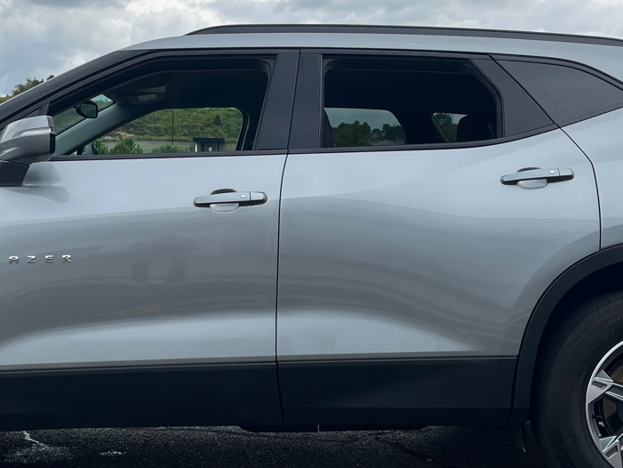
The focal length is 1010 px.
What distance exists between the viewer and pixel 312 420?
12.6 feet

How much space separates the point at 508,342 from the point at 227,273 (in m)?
1.09

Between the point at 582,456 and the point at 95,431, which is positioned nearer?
the point at 582,456

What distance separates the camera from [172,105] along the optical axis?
4.02 meters

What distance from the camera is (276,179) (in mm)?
3769

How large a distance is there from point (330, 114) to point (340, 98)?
11cm

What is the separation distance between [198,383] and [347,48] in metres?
1.46

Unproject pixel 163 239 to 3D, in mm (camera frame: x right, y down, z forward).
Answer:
(-543, 21, 3649)

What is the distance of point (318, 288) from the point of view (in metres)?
3.75

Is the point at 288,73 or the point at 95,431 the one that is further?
the point at 95,431

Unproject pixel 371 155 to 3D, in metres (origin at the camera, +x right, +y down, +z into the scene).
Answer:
(0.22, -0.30, 3.91)

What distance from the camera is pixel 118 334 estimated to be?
12.0 feet

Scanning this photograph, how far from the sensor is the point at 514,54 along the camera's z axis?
4150 mm

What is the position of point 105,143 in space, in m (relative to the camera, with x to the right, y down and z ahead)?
(-0.80, -0.35, 3.85)

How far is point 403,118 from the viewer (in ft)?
13.3

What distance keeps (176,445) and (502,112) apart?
2.21m

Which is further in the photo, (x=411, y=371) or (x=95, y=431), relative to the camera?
(x=95, y=431)

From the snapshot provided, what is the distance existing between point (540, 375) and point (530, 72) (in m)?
1.19

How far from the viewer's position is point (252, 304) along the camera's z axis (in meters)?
3.72

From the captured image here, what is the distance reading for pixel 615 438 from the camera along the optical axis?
3.94 meters

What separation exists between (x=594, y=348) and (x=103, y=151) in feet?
6.53
